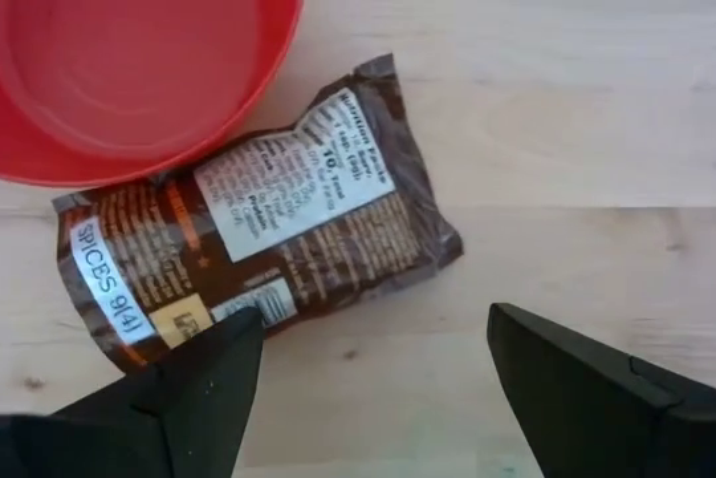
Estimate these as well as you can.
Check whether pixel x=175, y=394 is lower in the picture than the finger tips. yes
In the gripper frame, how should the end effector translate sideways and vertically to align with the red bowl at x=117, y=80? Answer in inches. left 3 inches, up 2 inches
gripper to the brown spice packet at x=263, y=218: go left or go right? left
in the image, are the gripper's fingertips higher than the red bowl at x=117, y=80 no
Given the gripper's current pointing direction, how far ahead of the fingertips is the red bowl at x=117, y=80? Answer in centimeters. 5 centimeters
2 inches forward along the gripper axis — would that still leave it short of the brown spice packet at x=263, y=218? no
